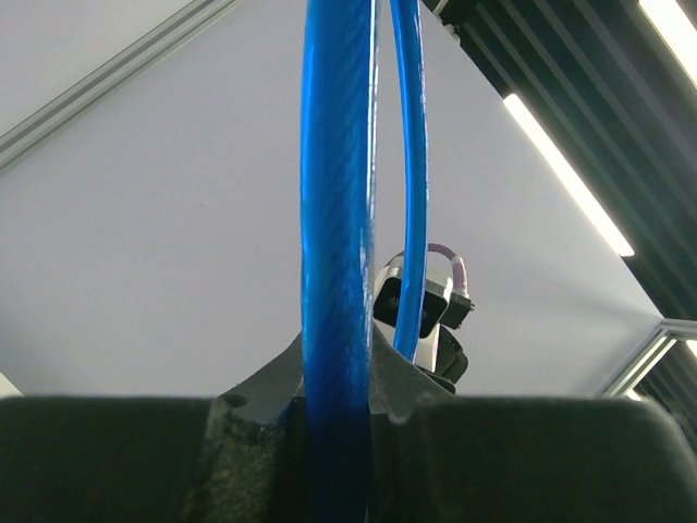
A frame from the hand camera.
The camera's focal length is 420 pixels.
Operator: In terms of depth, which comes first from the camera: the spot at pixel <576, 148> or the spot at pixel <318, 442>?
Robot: The spot at pixel <318, 442>.
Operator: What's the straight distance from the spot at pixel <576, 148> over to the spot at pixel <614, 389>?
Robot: Roughly 1842 mm.
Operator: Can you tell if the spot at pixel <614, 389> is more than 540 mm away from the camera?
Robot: Yes.
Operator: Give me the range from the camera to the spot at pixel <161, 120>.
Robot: Roughly 717 mm.
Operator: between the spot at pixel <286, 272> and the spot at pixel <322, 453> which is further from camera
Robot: The spot at pixel <286, 272>.
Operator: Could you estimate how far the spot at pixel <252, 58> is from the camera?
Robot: Roughly 747 mm.
